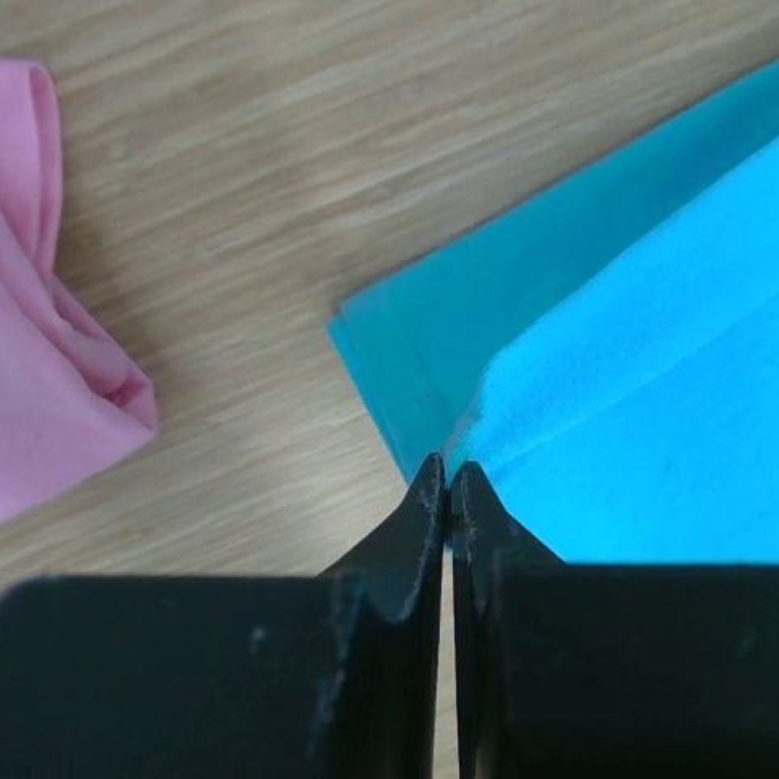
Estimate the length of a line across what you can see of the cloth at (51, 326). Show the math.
Real size ≈ 13.2 cm
Edges: (51, 81), (51, 497)
Size in pixels = 497 - 81 = 416 px
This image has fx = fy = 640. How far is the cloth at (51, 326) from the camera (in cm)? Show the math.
Distance from the camera = focal length · real size / size in pixels = 640 · 13.2 / 416 = 20.3 cm
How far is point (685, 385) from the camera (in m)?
0.254
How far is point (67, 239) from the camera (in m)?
0.212
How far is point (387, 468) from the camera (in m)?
0.249
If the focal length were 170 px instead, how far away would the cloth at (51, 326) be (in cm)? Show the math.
Distance from the camera = focal length · real size / size in pixels = 170 · 13.2 / 416 = 5.4 cm
